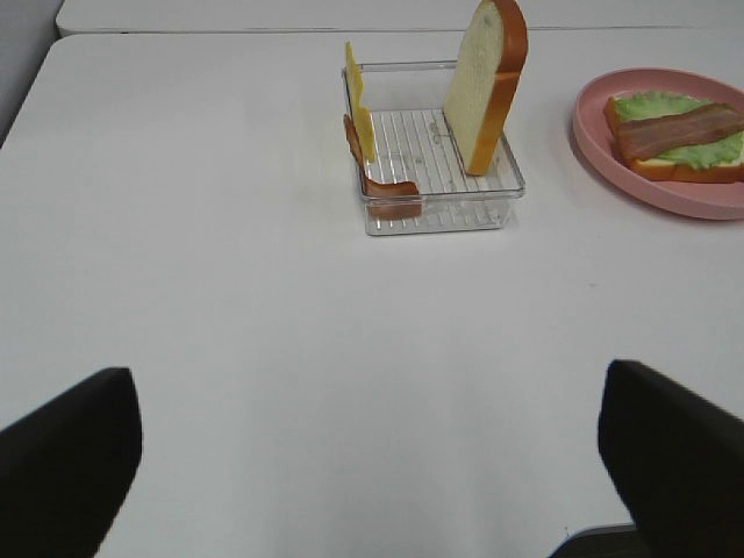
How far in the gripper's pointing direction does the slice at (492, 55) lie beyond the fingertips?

15.4in

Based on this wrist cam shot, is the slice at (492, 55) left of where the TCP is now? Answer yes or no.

no

